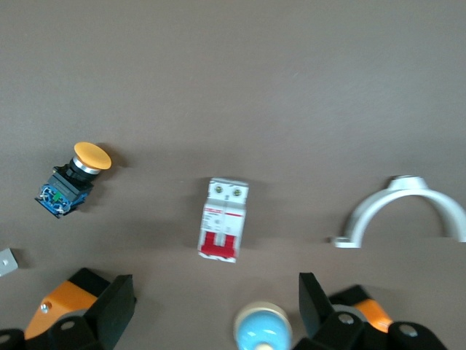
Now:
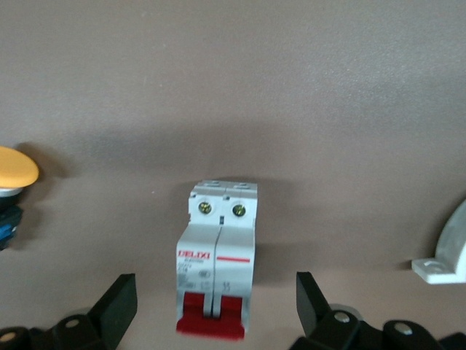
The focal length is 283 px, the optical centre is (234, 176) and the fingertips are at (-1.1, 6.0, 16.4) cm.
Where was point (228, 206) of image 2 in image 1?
[231, 190]
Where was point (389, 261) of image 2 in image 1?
[318, 236]
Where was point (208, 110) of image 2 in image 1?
[221, 136]
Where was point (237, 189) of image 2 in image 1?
[236, 182]
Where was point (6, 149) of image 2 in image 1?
[92, 145]
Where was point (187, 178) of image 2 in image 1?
[204, 175]
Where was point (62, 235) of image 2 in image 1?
[117, 204]
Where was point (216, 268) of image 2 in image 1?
[224, 219]
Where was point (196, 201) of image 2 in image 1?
[214, 185]
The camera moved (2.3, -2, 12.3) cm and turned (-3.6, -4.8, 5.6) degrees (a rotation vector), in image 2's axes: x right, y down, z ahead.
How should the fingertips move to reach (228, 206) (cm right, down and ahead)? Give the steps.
Same point in image 1: (231, 190)
Lens distortion: small
Corrected for the turn = (231, 190) rotated by (3.6, 4.8, -5.6) degrees = (255, 171)
Parallax in y = 171 - 206 = -35 px
Pixels from centre = 171 - 176 = -5 px
Depth = (focal length × move down - pixels from centre × move ahead) / parallax = (283 × (-2) - (-5) × 12.3) / (-35) = (-566 - (-61.5)) / (-35) = -504.5 / (-35) = 14.4 cm
Right of the camera = (x - centre x) × depth / focal length = (228 - 234) × 14.4 / 283 = -0.3 cm
Down from the camera = (y - centre y) × depth / focal length = (206 - 176) × 14.4 / 283 = 1.5 cm
Offset = (right, down, depth) - fingertips = (-0.3, 1.5, 14.4) - (-1.1, 6.0, 16.4) = (0.8, -4.5, -2.0) cm
Between the fingers? no
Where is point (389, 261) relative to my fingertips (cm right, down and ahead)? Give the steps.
Same point in image 1: (318, 236)
Lens distortion: small
Corrected for the turn = (318, 236) rotated by (3.6, 4.8, -5.6) degrees = (348, 209)
Parallax in y = 209 - 261 = -52 px
Pixels from centre = 209 - 176 = 33 px
Depth = (focal length × move down - pixels from centre × move ahead) / parallax = (283 × (-2) - 33 × 12.3) / (-52) = (-566 - 405.9) / (-52) = -971.9 / (-52) = 18.7 cm
Right of the camera = (x - centre x) × depth / focal length = (389 - 234) × 18.7 / 283 = 10.2 cm
Down from the camera = (y - centre y) × depth / focal length = (261 - 176) × 18.7 / 283 = 5.6 cm
Offset = (right, down, depth) - fingertips = (10.2, 5.6, 18.7) - (-1.1, 6.0, 16.4) = (11.3, -0.4, 2.3) cm
Between the fingers? no
